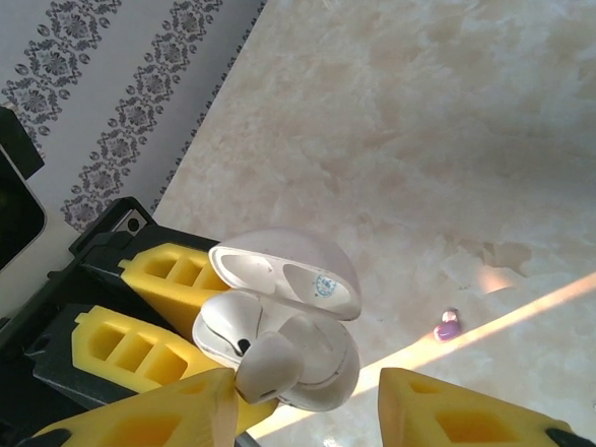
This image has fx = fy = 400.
is the small purple earbud at (448, 326) closer than 600 millimeters to the camera
Yes
is pixel (116, 109) closer than 400 millimeters to the camera
No
is pixel (418, 310) closer than 800 millimeters to the camera
Yes
is pixel (5, 85) closer than 400 millimeters to the camera
No
